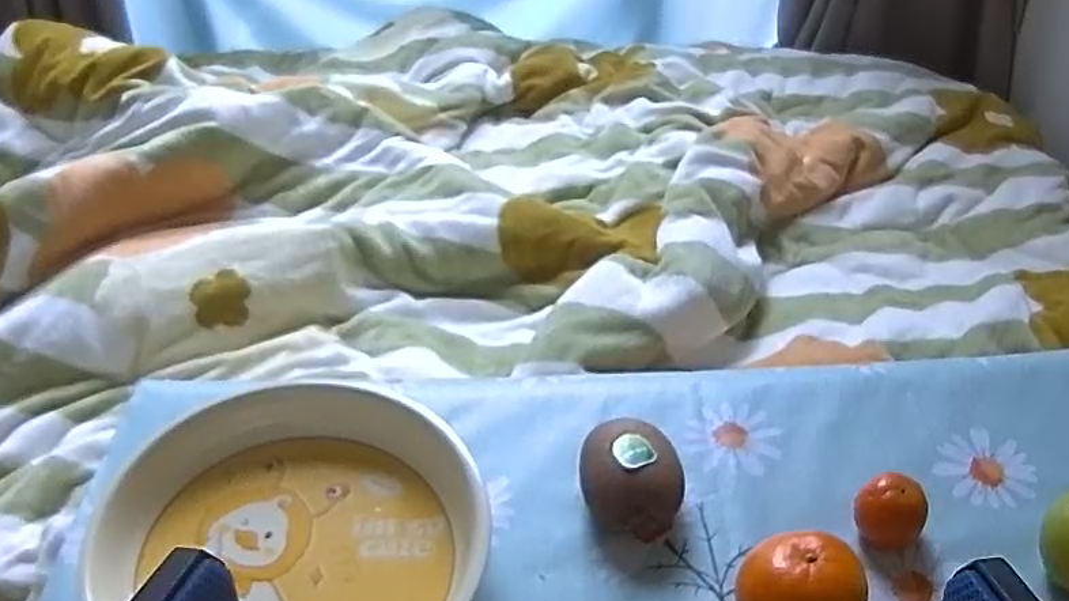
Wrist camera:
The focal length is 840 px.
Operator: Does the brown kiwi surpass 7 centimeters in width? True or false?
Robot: False.
